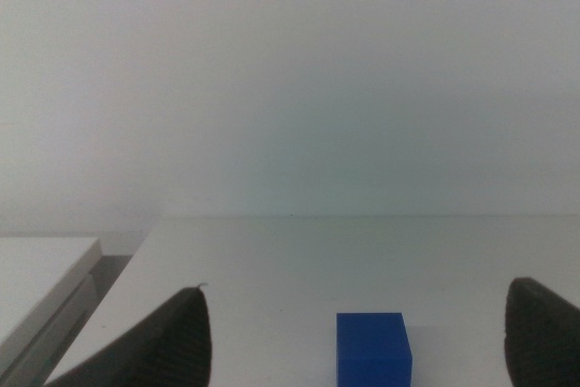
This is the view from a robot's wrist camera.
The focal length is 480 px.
> vertical offset, wrist-cam image, gripper line to the blue cube at (374, 349)
Use inches. No need to be exact.
down by 6 in
> How much does the wrist need to advance for the fingertips to be even with the blue cube at (374, 349)? Use inches. No need to be exact.
about 7 in
> Identify whether the blue cube at (374, 349) is left or right of the gripper in the image.
right
